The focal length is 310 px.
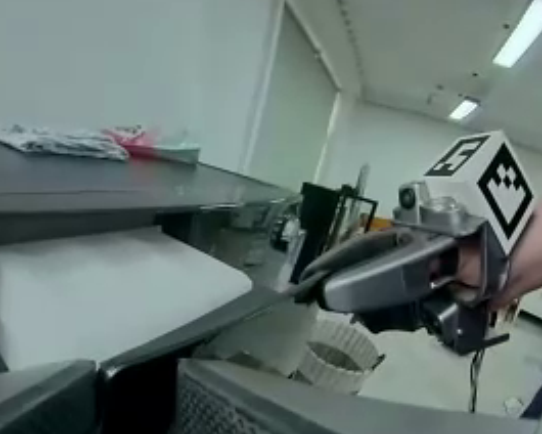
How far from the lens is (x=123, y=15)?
947 mm

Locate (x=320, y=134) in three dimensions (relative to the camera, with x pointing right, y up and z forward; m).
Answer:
(0.797, 1.271, 5.037)

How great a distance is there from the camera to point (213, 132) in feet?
6.160

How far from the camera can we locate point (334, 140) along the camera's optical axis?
18.708 ft

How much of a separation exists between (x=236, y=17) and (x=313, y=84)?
8.146ft

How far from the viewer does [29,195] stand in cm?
17.9

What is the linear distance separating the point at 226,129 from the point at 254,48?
65.0 centimetres

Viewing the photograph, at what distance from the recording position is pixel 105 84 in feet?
3.183

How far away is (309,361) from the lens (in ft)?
4.575

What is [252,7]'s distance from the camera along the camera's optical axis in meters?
1.911

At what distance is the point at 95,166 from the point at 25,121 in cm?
63.7

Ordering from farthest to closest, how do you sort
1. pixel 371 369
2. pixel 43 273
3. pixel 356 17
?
1. pixel 356 17
2. pixel 371 369
3. pixel 43 273

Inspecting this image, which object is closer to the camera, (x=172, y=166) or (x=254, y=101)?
(x=172, y=166)

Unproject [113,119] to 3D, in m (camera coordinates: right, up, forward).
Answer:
(-0.586, 0.391, 1.063)

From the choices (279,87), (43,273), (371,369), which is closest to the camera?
(43,273)

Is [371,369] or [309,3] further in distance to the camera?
[309,3]

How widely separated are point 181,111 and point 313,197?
2.668 meters

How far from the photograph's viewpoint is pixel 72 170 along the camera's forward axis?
304mm

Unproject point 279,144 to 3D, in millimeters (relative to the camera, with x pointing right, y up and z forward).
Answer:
(104, 753, 3333)

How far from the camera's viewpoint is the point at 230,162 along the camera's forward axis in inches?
87.76

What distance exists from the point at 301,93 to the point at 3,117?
340.0 cm

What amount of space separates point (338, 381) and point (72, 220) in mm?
1449

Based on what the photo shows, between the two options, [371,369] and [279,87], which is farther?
[279,87]
